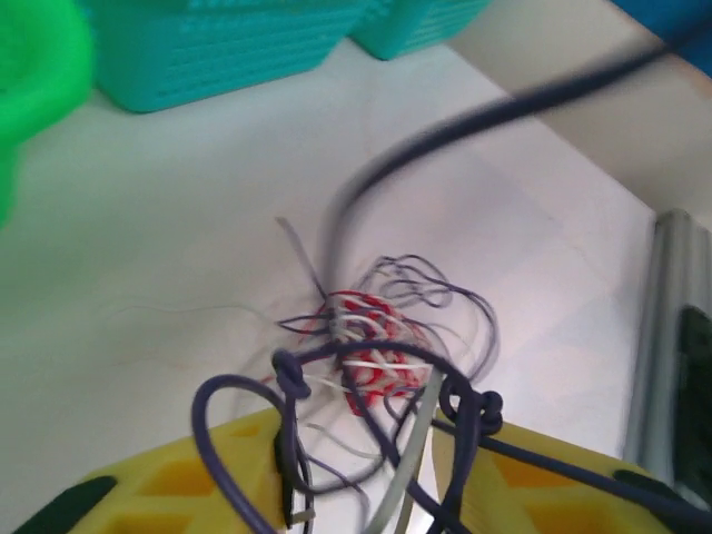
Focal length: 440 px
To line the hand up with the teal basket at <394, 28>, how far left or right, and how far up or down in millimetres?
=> 31 mm right, 97 mm up.
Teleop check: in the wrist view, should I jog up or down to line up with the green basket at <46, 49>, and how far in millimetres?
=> 75 mm up.
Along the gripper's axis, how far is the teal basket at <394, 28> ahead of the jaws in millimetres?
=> About 402 mm.
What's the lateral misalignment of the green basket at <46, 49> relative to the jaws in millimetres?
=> 107 mm left.
